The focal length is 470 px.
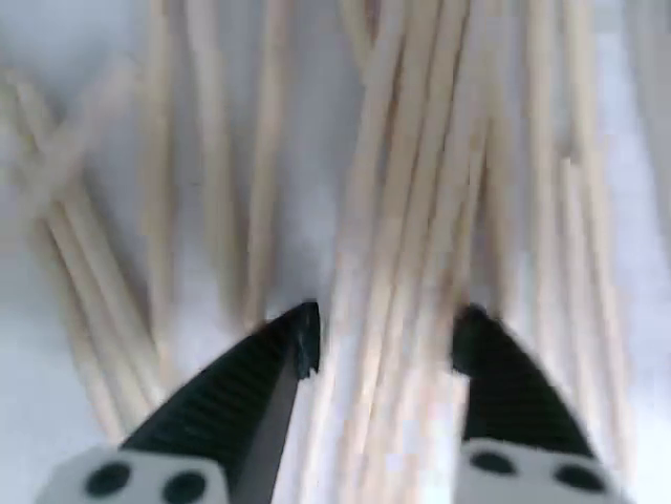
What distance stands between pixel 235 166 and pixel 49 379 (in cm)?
8.3

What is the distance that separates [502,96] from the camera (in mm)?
118

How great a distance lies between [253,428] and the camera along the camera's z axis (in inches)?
3.39

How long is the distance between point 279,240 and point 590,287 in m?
0.087

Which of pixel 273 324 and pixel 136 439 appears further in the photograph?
pixel 273 324

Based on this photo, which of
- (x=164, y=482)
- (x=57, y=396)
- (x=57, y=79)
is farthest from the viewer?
(x=57, y=396)

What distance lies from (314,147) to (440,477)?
10.7 cm

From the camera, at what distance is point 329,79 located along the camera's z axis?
0.378 feet

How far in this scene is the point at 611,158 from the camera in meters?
0.123

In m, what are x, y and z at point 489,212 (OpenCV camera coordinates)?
(0.043, -0.009, 0.128)

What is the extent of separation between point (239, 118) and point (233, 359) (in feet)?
0.189

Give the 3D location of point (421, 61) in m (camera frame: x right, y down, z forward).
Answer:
(0.022, -0.044, 0.114)

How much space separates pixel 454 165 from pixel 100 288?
99 mm

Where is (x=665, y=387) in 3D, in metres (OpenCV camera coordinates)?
(0.101, 0.043, 0.143)

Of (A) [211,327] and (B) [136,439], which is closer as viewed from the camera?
(B) [136,439]

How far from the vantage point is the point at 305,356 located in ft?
0.404

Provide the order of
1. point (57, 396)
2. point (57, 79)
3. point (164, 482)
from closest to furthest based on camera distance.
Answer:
point (164, 482), point (57, 79), point (57, 396)

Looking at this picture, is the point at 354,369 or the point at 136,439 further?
the point at 354,369

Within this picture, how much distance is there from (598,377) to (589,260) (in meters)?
0.038

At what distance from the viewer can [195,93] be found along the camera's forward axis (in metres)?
0.114

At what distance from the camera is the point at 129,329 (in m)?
0.132

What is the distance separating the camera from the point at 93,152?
0.385 feet

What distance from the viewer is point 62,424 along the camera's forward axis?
0.470 feet
